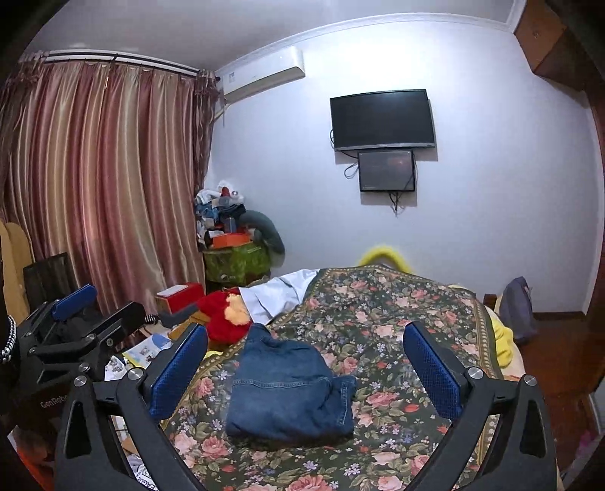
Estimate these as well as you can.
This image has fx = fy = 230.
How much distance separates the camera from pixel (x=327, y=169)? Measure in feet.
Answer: 5.6
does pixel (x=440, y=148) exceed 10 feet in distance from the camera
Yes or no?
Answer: No
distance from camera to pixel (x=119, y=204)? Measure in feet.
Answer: 4.3
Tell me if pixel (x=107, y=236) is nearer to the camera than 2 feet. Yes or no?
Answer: No
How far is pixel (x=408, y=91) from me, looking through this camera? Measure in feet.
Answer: 4.0
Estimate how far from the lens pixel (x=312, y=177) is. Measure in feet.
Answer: 5.8
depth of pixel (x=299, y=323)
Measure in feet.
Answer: 2.5
